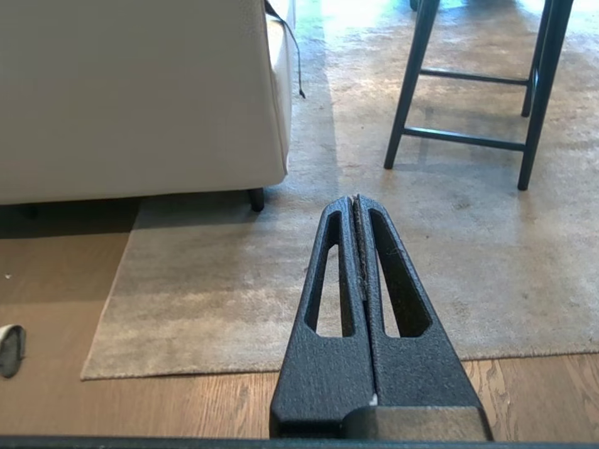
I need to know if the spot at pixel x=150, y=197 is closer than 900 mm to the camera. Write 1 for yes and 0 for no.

0

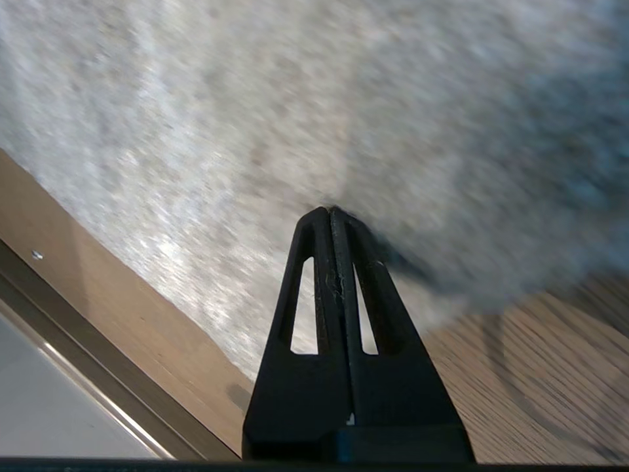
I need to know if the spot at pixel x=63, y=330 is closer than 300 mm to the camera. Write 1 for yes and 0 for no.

0

